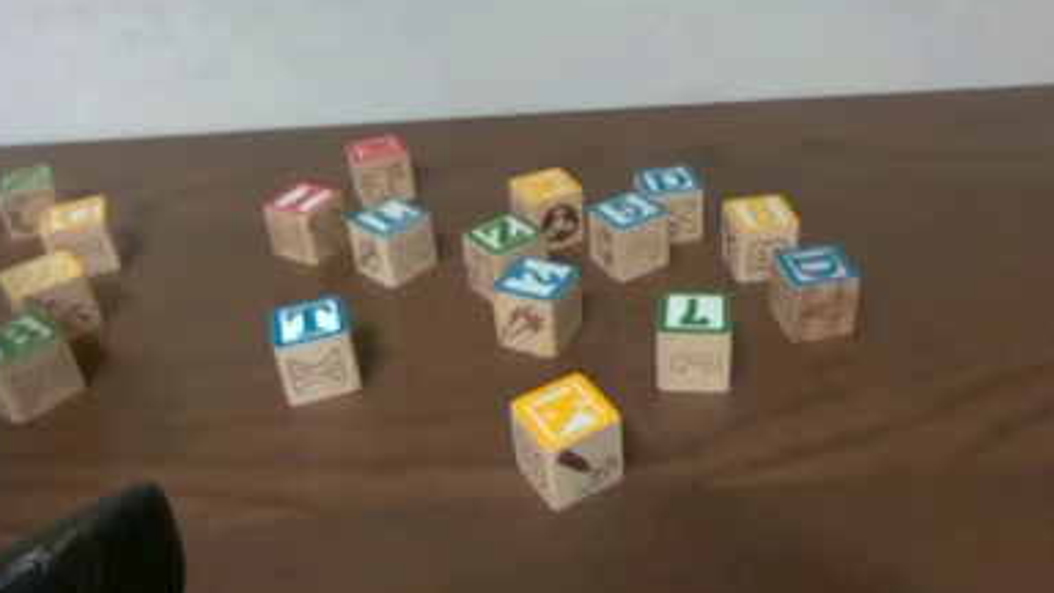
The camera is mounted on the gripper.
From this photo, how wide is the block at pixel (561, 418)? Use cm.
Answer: 4.2 cm
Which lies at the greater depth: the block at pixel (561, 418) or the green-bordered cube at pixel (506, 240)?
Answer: the green-bordered cube
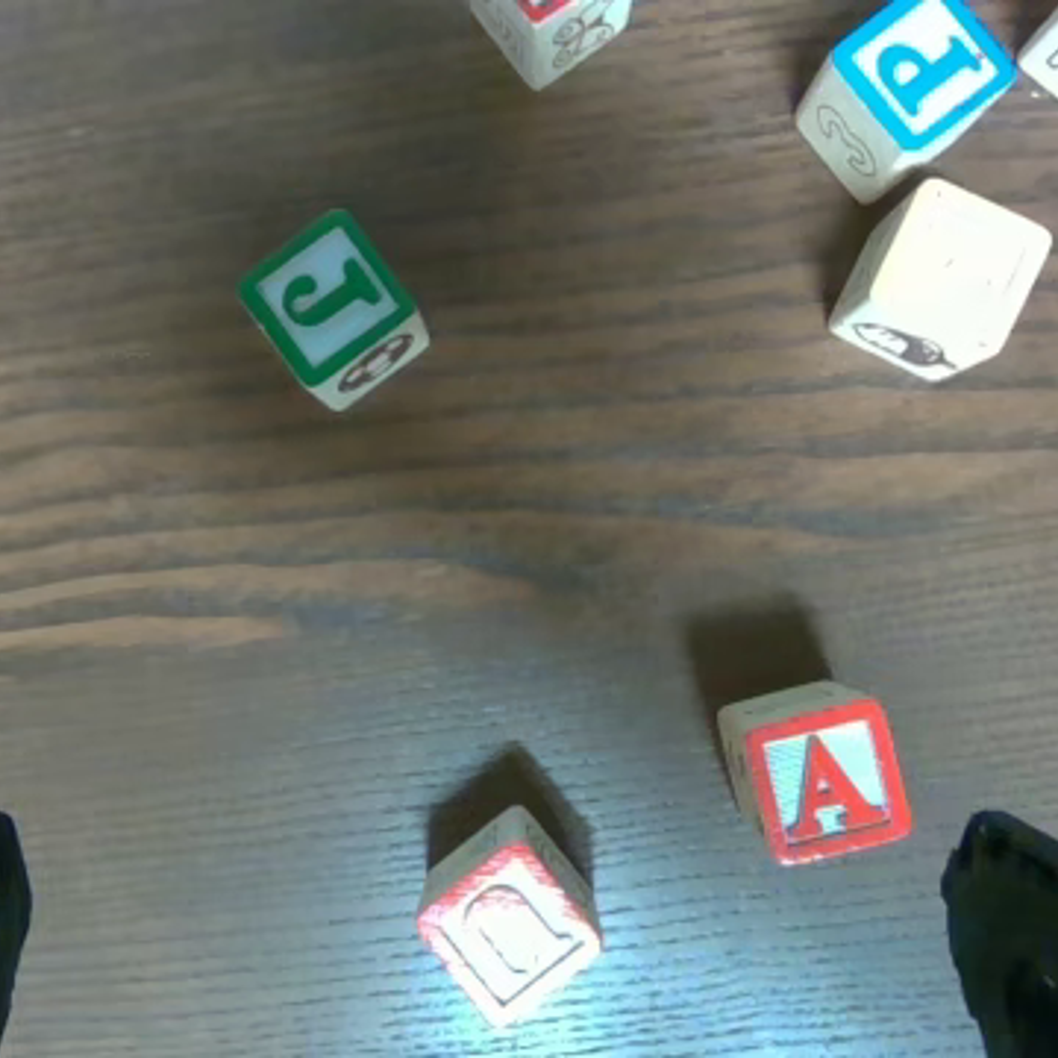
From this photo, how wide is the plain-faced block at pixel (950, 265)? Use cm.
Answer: 3.4 cm
